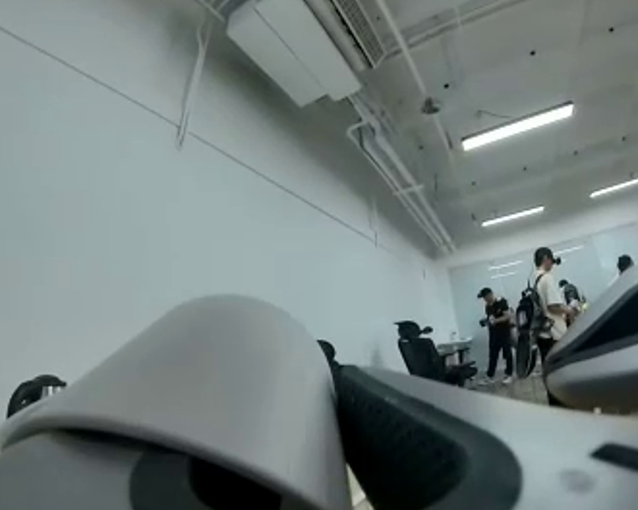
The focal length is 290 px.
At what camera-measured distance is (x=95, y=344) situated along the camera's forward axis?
88.0 cm

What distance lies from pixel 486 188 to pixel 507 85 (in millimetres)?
2572

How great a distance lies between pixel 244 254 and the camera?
163.4 cm

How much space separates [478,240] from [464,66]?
4.02 meters

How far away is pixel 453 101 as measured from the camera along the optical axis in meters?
3.16

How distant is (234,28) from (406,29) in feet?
4.98

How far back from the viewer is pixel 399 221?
14.637ft

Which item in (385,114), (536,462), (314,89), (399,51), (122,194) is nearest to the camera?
(536,462)

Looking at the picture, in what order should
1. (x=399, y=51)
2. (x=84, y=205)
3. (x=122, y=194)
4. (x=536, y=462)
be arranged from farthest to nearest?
(x=399, y=51), (x=122, y=194), (x=84, y=205), (x=536, y=462)

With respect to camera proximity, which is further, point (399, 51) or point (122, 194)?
point (399, 51)

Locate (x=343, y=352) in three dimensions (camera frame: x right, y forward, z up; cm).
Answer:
(19.8, 234.2, -80.0)

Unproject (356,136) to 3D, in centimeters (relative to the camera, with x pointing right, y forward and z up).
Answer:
(36.0, 258.2, 111.2)

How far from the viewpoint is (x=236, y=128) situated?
68.94 inches

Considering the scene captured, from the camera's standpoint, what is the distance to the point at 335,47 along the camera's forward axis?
5.471 ft

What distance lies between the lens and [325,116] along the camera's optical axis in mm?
2973

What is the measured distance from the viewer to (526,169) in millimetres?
4706

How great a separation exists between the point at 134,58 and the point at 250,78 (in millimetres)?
986

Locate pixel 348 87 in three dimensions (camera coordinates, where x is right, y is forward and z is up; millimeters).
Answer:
(238, 2016, 1279)

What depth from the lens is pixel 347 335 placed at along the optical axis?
2446 millimetres

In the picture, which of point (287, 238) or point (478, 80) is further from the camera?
point (478, 80)

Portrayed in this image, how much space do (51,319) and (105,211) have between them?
1.498 ft

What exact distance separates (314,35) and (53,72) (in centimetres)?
148.7

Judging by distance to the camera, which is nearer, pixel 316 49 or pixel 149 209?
pixel 149 209
